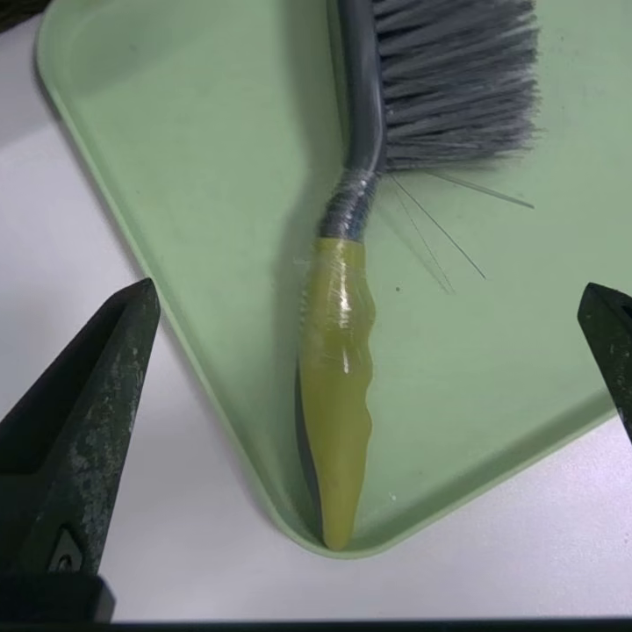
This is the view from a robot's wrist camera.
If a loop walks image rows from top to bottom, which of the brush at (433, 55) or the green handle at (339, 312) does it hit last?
the green handle
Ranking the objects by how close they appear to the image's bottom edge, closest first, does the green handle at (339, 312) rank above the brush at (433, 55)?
yes
